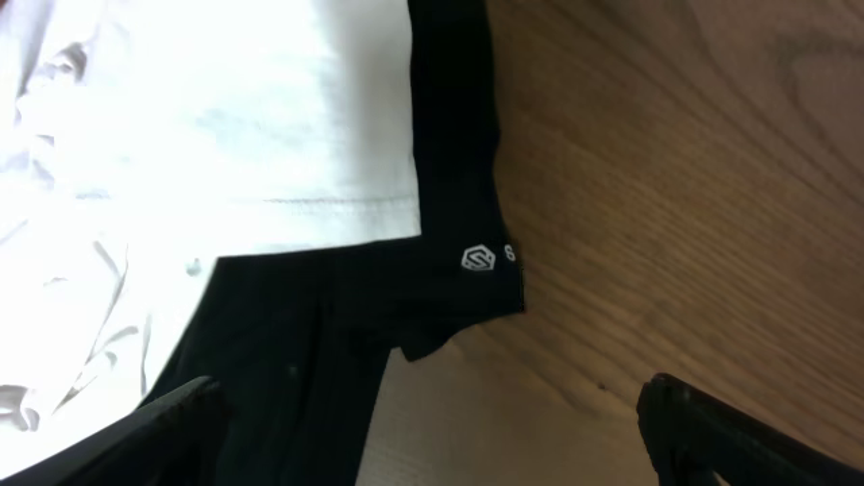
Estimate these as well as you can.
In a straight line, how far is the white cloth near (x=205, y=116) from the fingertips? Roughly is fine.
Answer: About 18 cm
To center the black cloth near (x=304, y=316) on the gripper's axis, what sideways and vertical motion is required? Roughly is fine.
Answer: 7 cm to the left; 6 cm down
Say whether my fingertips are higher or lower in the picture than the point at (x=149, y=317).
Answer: Lower
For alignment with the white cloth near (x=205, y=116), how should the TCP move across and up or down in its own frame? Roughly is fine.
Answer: 11 cm to the left; 4 cm up
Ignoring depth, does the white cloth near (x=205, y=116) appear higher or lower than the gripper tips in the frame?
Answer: Higher
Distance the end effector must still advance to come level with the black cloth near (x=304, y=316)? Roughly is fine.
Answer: About 11 cm
